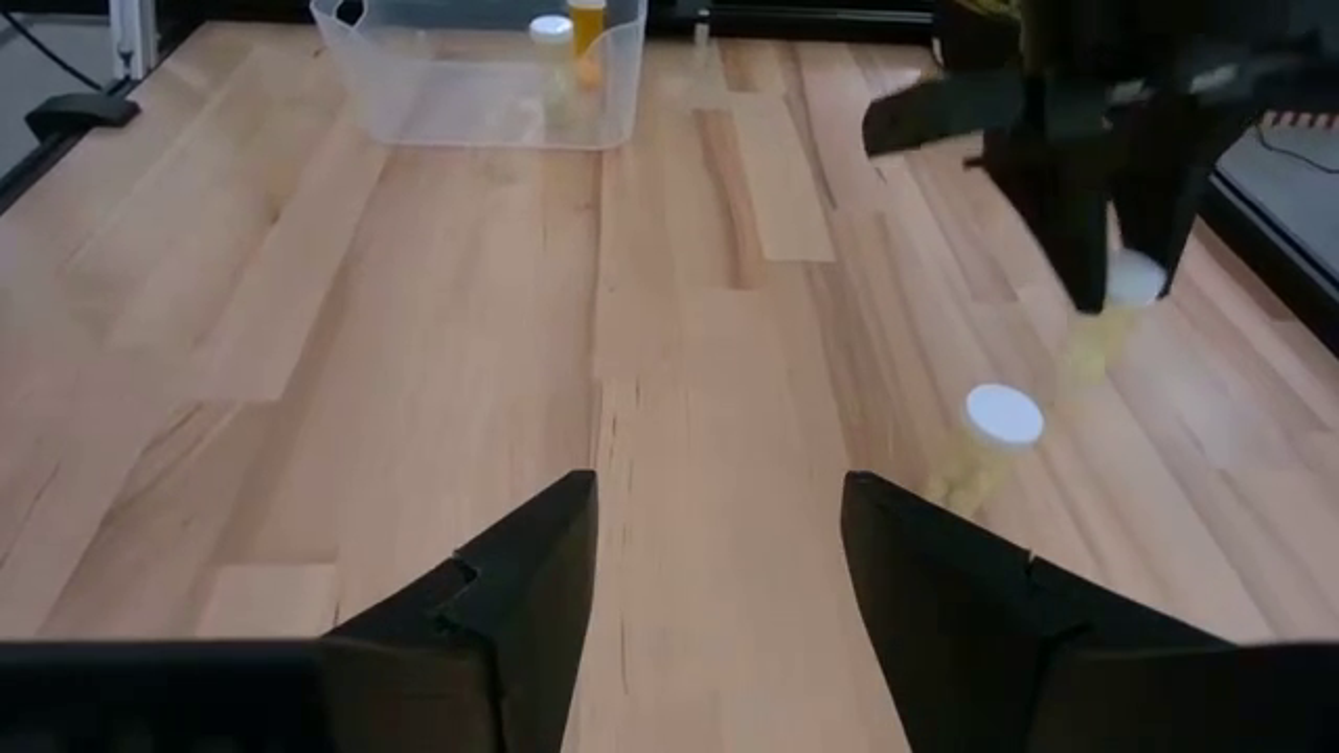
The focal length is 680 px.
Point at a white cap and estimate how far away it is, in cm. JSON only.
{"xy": [1007, 421], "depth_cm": 23.2}
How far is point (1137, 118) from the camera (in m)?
0.251
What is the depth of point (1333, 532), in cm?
28.2
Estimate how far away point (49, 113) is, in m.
0.435
